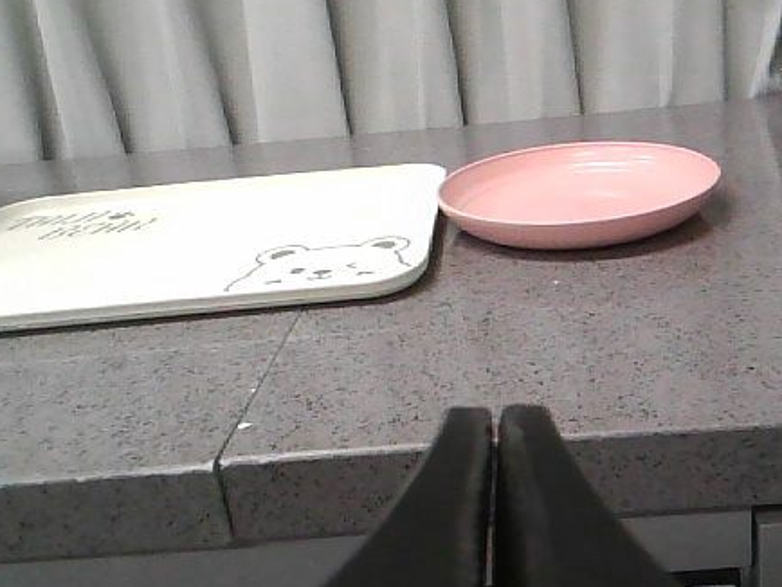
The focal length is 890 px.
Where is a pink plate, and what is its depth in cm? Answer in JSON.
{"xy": [572, 195], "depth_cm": 66.9}
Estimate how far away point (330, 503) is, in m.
0.38
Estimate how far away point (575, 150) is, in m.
0.72
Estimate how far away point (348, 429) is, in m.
0.40
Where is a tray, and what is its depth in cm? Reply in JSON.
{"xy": [339, 233], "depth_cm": 63.7}
